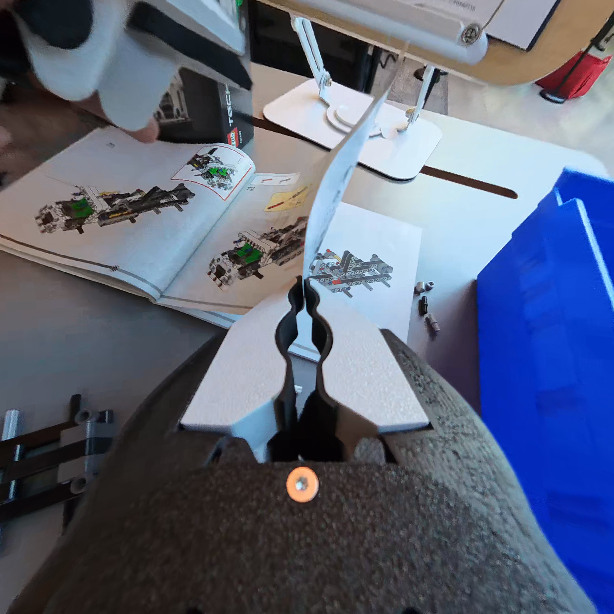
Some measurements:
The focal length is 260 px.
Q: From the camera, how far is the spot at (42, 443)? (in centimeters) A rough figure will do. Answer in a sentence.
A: The spot at (42, 443) has a depth from the camera of 14 centimeters.
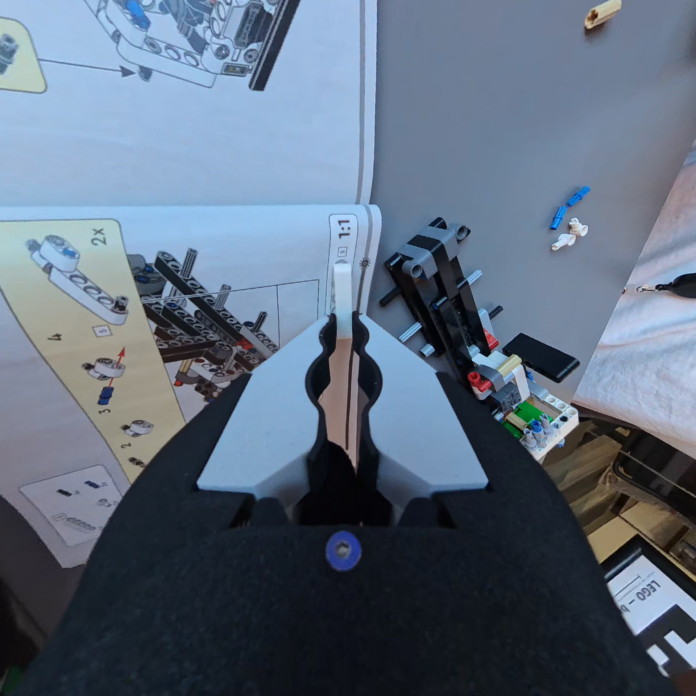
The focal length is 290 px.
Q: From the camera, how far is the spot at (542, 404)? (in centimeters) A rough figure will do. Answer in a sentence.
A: The spot at (542, 404) has a depth from the camera of 26 centimeters.
